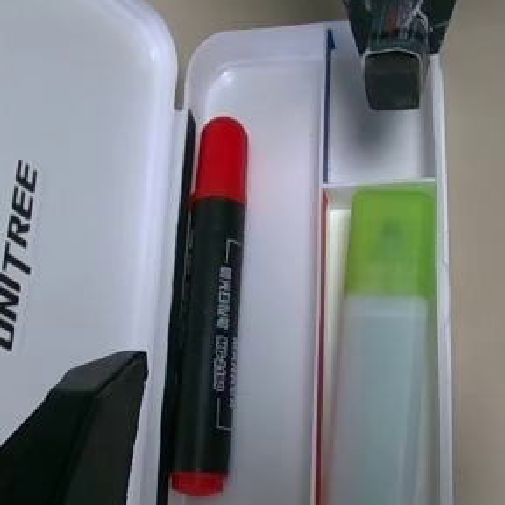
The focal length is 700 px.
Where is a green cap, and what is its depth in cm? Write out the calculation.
Pixel: (390, 260)
Edges: (349, 239), (433, 245)
Apparent span = √((433 - 349)² + (245 - 239)²) = 84 px
Physical span ≈ 2.6 cm
Depth = focal length × physical span / apparent span = 700 × 2.6 / 84 = 21.7 cm
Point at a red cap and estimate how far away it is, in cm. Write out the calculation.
Pixel: (221, 158)
Edges: (199, 157), (246, 161)
Apparent span = √((246 - 199)² + (161 - 157)²) = 47 px
Physical span ≈ 1.6 cm
Depth = focal length × physical span / apparent span = 700 × 1.6 / 47 = 23.8 cm
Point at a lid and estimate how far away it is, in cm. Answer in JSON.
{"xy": [7, 234], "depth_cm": 18.7}
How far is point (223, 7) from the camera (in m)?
0.262
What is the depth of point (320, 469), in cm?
20.5
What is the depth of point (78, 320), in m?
0.200
